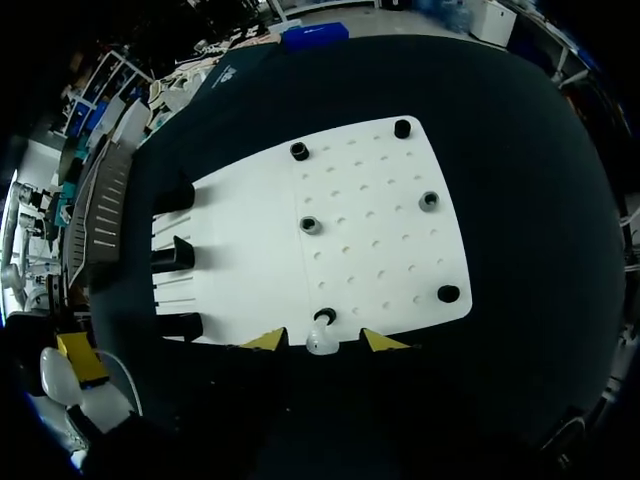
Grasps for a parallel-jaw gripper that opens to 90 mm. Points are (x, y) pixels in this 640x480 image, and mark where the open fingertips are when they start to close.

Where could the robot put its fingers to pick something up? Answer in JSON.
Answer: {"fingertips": [[182, 300], [190, 344]]}

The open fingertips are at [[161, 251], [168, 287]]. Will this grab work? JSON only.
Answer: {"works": false, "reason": "misses"}

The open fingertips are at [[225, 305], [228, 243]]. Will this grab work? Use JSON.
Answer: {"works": false, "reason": "misses"}

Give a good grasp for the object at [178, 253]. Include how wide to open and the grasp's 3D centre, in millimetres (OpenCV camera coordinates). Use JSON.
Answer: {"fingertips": [[191, 282], [197, 227]], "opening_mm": 48, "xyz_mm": [-113, 3, 158]}

